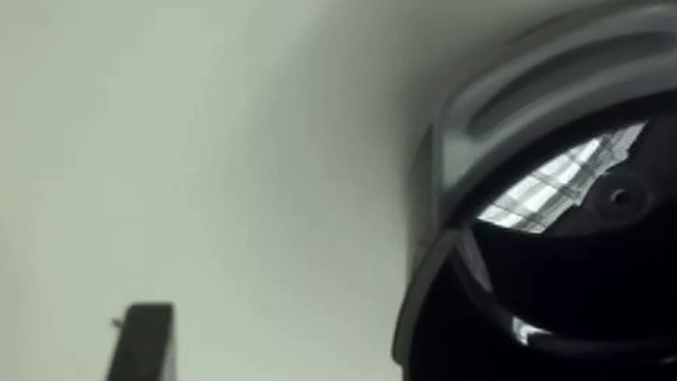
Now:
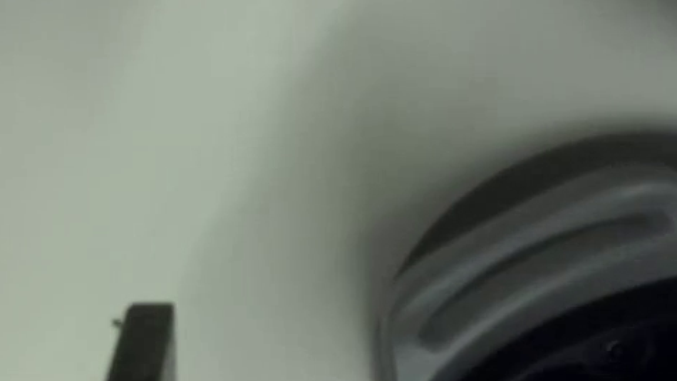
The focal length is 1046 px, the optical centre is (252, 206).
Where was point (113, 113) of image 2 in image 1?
out of view
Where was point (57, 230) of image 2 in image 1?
[142, 58]
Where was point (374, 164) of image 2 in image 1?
[425, 16]
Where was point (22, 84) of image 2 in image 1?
out of view
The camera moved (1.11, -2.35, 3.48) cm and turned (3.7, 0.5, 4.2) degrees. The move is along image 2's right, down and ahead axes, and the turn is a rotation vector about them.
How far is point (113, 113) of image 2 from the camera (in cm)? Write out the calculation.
Match in image 1: out of view, so can't triangulate
Depth ≈ 22.1 cm
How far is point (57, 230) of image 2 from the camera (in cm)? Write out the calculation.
Match in image 1: (142, 58)
Lens distortion: small
With the camera's turn undone = (142, 58) rotated by (-3.7, -0.5, -4.2) degrees = (126, 135)
Parallax in y = 135 - 230 = -95 px
Pixels from centre = 135 - 206 = -71 px
Depth = (focal length · move down - pixels from centre · move ahead) / parallax = (1046 · (-2.35) - (-71) · 3.48) / (-95) = (-2458.1 - (-247.08)) / (-95) = -2211.02 / (-95) = 23.3 cm
